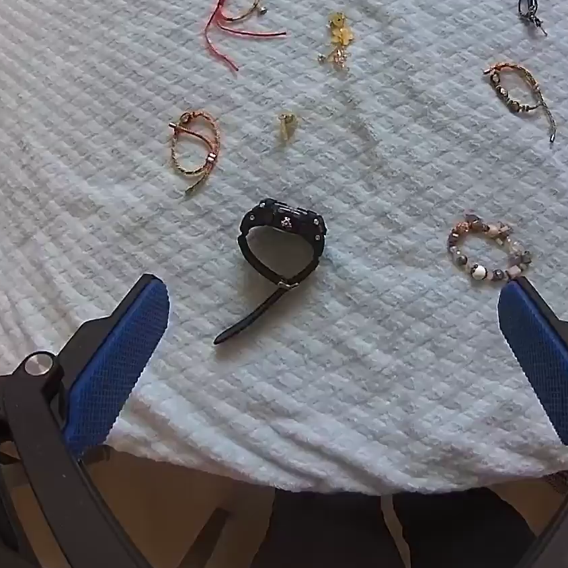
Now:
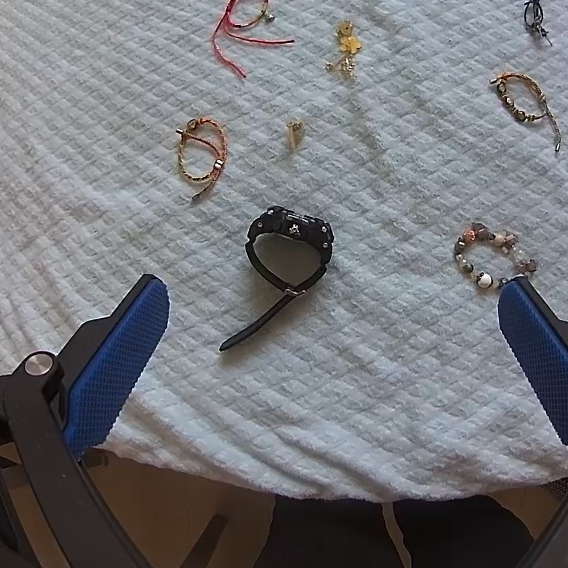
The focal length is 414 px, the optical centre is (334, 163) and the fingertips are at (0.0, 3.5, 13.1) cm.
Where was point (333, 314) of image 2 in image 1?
[327, 307]
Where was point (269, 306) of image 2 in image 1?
[262, 299]
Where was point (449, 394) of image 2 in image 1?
[444, 387]
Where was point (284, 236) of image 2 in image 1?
[277, 229]
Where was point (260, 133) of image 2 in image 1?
[253, 126]
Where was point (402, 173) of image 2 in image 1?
[396, 164]
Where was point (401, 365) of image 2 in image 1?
[396, 358]
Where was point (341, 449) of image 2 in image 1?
[336, 442]
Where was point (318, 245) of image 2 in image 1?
[310, 238]
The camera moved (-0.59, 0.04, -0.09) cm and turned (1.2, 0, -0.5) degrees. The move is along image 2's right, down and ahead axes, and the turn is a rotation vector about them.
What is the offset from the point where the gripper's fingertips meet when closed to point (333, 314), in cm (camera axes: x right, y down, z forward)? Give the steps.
Match in image 1: (327, 307)
Lens distortion: small
With the camera's turn undone = (327, 307) rotated by (-1.2, 0, 0.5) degrees = (326, 317)
Disparity in x = 326 − 333 = -7 px, too small to triangulate
Depth by eye ≈ 32.4 cm
Right of the camera ≈ -0.2 cm
Down from the camera ≈ 12.4 cm
Offset = (right, down, depth) − fingertips = (-0.2, 12.4, 32.4) − (0.0, 3.5, 13.1) = (-0.2, 8.9, 19.3) cm
Between the fingers? no
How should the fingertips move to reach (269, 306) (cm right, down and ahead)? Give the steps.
Match in image 1: (262, 299)
Lens distortion: small
With the camera's turn undone = (262, 299) rotated by (-1.2, 0, 0.5) degrees = (260, 308)
Disparity in x = 260 − 269 = -9 px, too small to triangulate
Depth by eye ≈ 32.8 cm
Right of the camera ≈ -5.5 cm
Down from the camera ≈ 11.9 cm
Offset = (right, down, depth) − fingertips = (-5.5, 11.9, 32.8) − (0.0, 3.5, 13.1) = (-5.5, 8.4, 19.7) cm
Between the fingers? no
